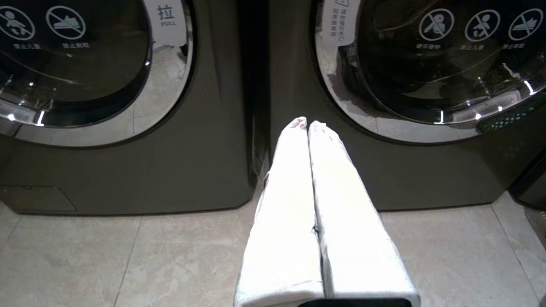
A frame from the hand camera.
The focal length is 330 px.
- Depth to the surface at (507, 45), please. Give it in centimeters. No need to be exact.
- approximately 56 cm
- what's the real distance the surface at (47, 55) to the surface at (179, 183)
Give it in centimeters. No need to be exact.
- approximately 38 cm
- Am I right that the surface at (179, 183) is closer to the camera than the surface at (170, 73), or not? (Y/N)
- N
